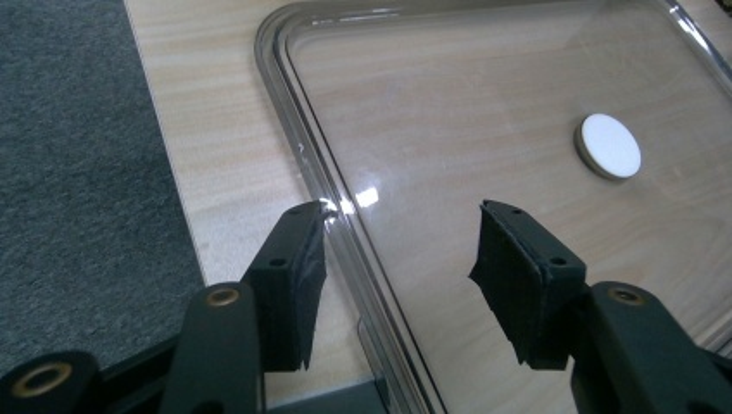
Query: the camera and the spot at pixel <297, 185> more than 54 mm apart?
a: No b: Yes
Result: b
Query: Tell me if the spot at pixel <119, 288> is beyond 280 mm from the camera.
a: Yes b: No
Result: a
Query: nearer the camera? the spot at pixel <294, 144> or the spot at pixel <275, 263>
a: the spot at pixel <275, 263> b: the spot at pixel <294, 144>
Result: a
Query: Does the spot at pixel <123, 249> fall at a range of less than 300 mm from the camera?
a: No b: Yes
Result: a
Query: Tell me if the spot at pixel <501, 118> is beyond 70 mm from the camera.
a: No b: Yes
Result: b
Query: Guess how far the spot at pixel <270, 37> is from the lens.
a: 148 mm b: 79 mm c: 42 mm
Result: a
